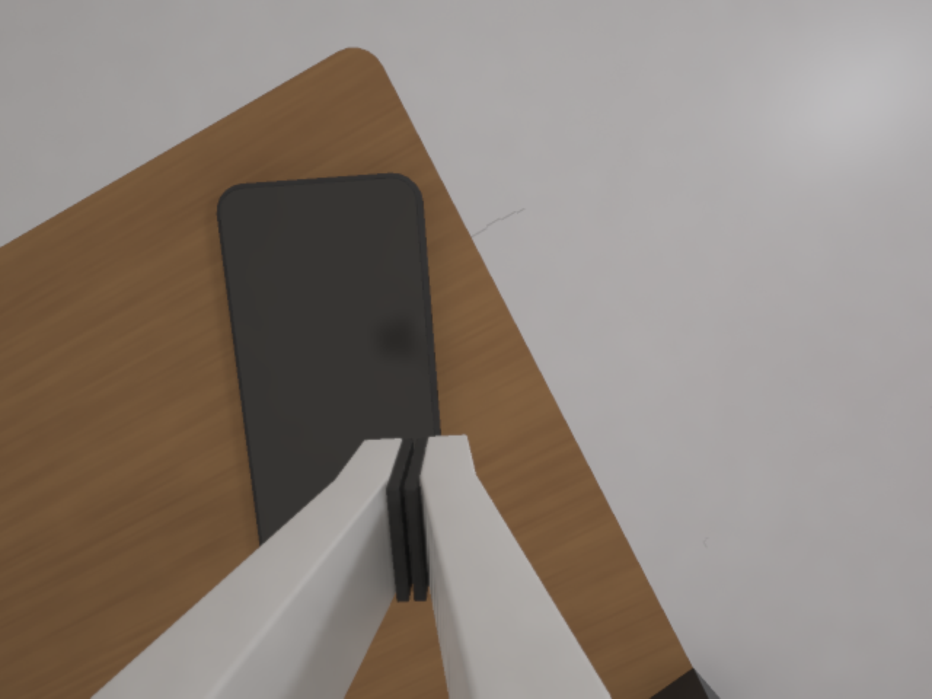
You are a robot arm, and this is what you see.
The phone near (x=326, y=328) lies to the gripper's left.
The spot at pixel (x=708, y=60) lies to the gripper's right.
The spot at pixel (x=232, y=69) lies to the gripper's left.
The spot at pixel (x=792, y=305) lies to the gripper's right.
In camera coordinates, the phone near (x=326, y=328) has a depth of 21.6 cm.
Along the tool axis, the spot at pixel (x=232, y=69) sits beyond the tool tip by 9.3 cm.
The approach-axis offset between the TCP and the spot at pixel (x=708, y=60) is 9.2 cm.
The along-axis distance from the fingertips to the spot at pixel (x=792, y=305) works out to 8.7 cm.
